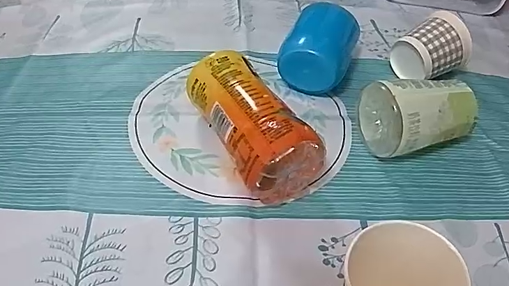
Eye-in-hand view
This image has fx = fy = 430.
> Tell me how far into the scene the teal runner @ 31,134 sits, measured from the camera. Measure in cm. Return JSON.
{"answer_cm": 38.3}
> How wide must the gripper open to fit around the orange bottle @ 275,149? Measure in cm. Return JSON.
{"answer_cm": 5.5}
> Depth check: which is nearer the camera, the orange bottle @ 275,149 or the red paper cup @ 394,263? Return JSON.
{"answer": "red paper cup"}
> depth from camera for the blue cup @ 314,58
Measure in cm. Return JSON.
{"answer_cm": 38.1}
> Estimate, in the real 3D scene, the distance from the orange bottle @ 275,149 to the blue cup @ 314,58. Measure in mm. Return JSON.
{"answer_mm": 145}
